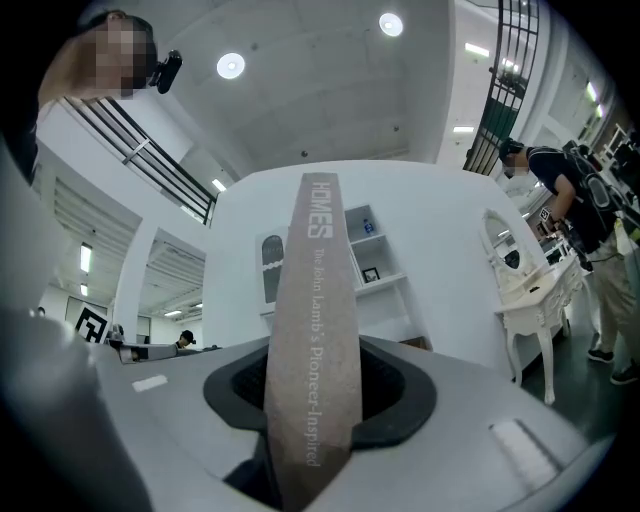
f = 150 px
Say how far point 261,135 is from point 200,270. (Unit: meters)
3.655 metres.
Along the viewing direction, how far away is point 371,120? (Unit: meters)
3.245 metres.
Kindly provide the distance between point 371,120 and point 449,288. (Unit: meters)
4.718 metres.
How far is point 377,318 from point 439,347? (Unit: meters)
0.508 metres.
